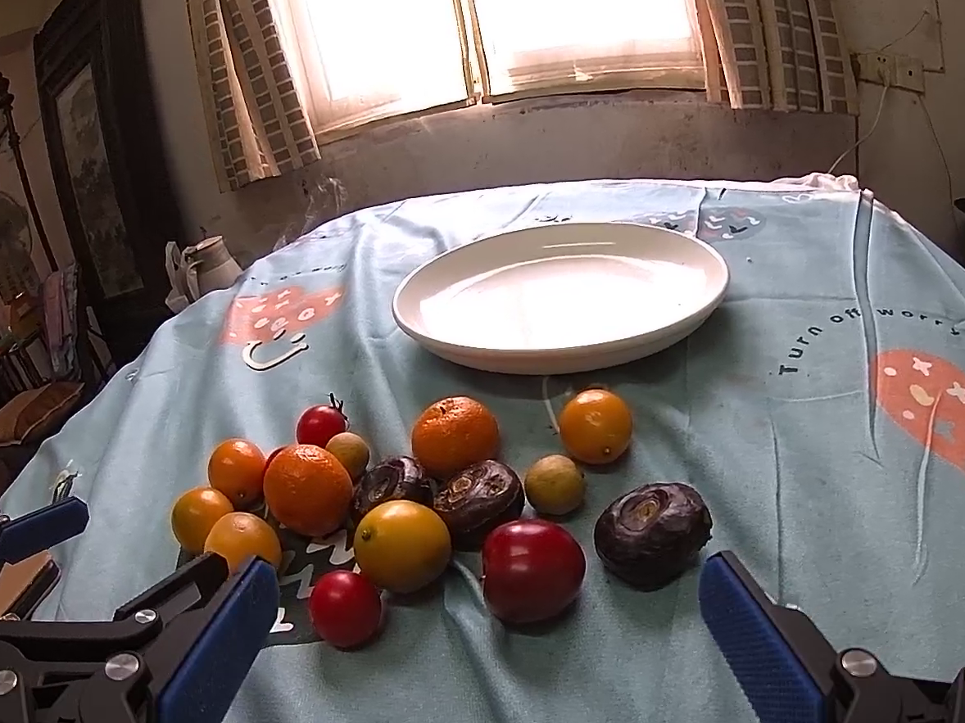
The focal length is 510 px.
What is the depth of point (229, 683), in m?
0.079
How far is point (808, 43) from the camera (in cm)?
64.4
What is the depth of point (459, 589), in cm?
20.0
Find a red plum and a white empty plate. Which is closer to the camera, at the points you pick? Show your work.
Red plum: pixel (534, 570), depth ~ 17.0 cm
White empty plate: pixel (561, 295), depth ~ 39.4 cm
Comparison: 17.0 < 39.4
Closer to the camera: red plum
